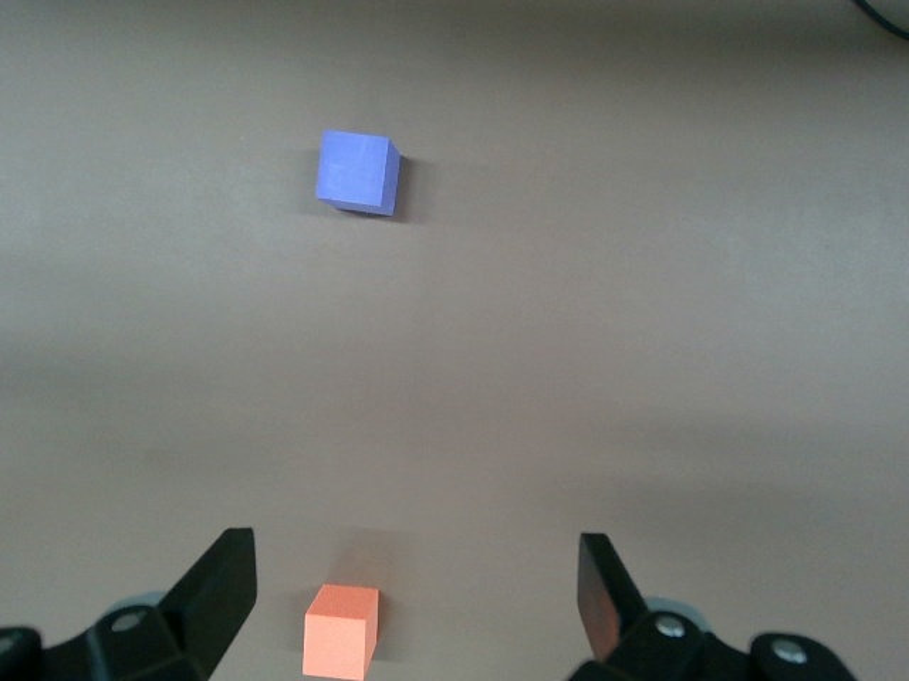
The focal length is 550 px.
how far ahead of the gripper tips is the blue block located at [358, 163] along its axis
0.339 meters
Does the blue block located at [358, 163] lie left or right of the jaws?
Left
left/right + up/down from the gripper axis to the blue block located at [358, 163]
Left 0.073 meters, up 0.178 meters
